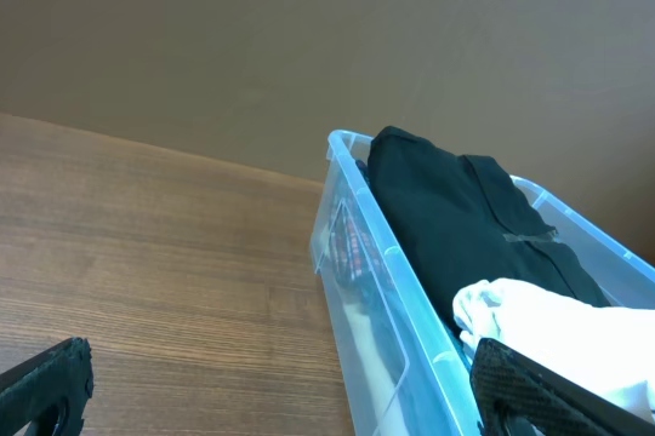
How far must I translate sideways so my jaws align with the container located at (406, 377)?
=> 6.5 cm to the right, roughly.
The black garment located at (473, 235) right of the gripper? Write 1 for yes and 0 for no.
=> 1
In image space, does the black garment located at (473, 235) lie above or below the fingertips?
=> In the picture, the black garment located at (473, 235) is above the fingertips.
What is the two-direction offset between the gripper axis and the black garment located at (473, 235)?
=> It's 16.0 cm to the right and 8.6 cm down in the gripper's frame.
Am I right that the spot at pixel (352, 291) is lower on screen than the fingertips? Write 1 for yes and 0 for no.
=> 0.
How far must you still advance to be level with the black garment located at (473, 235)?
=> About 22.1 cm.
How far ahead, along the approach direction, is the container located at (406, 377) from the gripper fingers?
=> That'd be 7.9 cm.
